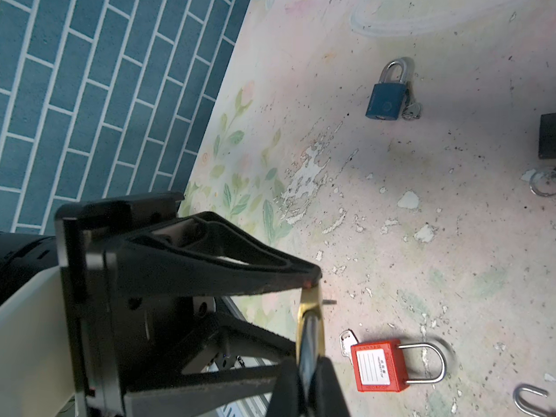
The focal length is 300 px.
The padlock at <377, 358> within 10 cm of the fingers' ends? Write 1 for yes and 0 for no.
0
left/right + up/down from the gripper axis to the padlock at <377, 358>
7.0 cm to the right, 15.8 cm down
